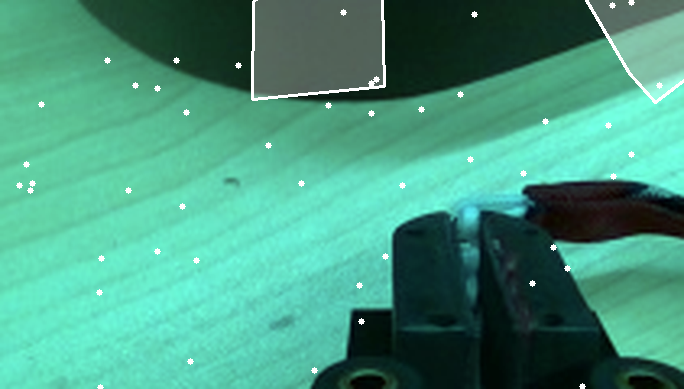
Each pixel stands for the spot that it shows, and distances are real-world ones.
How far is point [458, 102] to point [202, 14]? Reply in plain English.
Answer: Approximately 5.3 centimetres.
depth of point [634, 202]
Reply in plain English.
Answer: I'd estimate 12.3 centimetres.
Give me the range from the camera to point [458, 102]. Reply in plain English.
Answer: About 14.5 centimetres.
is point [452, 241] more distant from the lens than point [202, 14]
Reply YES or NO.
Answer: NO.
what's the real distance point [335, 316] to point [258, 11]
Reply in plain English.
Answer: roughly 5.5 centimetres
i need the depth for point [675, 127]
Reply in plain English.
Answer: I'd estimate 14.0 centimetres.
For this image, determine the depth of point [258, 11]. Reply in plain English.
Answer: 12.6 centimetres.
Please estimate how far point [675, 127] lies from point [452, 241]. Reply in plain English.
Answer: Roughly 7.2 centimetres in a straight line.
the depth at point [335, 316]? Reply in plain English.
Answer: 12.3 centimetres from the camera.
